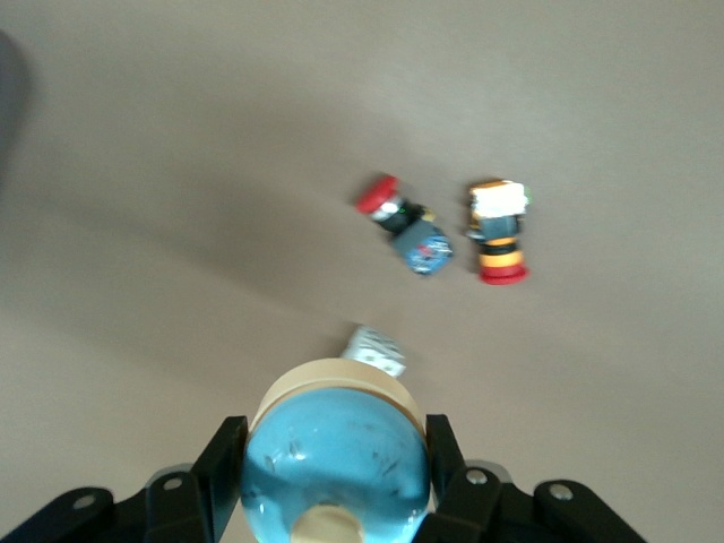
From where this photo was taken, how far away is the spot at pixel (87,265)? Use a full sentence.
Along the camera's viewing axis, the spot at pixel (87,265) is 37.1 cm out.
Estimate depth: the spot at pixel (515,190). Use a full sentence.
In this image, the depth of the spot at pixel (515,190) is roughly 32.0 cm.
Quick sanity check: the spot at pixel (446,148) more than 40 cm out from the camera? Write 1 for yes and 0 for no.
0
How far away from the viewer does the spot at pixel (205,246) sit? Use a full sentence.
The distance between the lens and the spot at pixel (205,246) is 36.4 cm.
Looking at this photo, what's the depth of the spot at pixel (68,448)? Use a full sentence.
The photo places the spot at pixel (68,448) at a depth of 43.7 cm.
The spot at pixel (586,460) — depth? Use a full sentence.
The spot at pixel (586,460) lies at roughly 43.2 cm from the camera.
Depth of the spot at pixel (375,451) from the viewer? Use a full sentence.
The range from the camera to the spot at pixel (375,451) is 12.3 cm.
